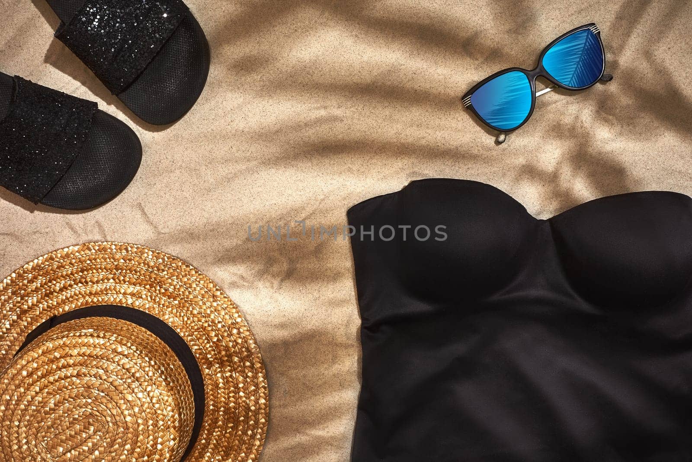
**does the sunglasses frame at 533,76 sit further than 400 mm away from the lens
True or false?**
true

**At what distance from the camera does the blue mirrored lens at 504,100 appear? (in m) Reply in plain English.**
The estimated depth of the blue mirrored lens at 504,100 from the camera is 0.500 m.

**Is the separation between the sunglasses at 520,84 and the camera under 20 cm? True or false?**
false

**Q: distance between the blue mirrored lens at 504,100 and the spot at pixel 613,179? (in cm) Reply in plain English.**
The distance of the blue mirrored lens at 504,100 from the spot at pixel 613,179 is about 13.7 cm.

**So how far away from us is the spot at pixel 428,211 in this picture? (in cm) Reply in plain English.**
From the viewpoint of this photo, the spot at pixel 428,211 is 45.1 cm away.

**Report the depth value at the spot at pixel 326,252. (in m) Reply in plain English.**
From the viewpoint of this photo, the spot at pixel 326,252 is 0.529 m away.

